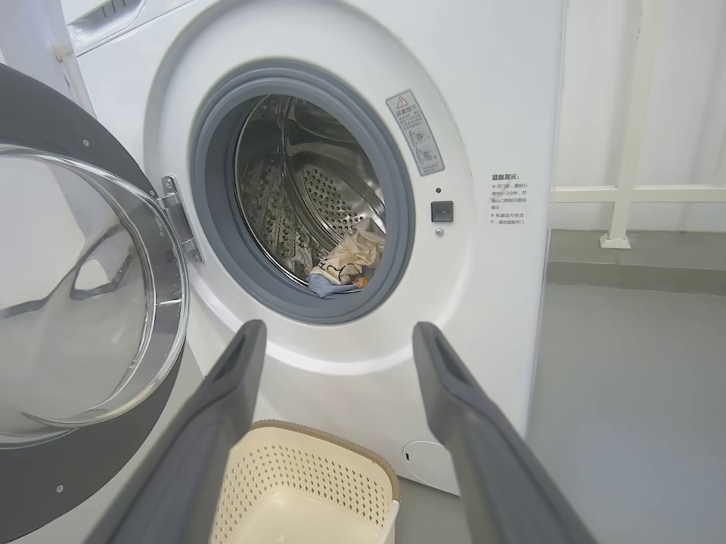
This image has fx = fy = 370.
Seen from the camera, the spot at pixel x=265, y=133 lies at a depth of 76.2cm.
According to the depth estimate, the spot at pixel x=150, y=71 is 45.9cm from the camera.
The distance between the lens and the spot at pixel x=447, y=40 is 31.8cm.
